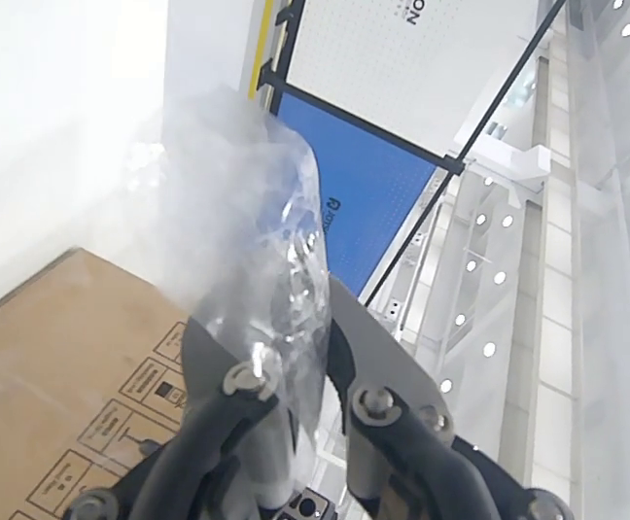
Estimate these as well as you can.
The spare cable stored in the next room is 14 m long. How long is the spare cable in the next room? 14 m
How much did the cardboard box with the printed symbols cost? The photo can't tell me that.
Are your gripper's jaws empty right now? No, they're holding something.
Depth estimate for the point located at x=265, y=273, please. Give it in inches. ~4.3 inches
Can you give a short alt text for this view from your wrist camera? A robot gripper holds crumpled clear plastic near a cardboard box in a bright white room.
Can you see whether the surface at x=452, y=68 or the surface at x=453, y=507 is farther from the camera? The surface at x=452, y=68
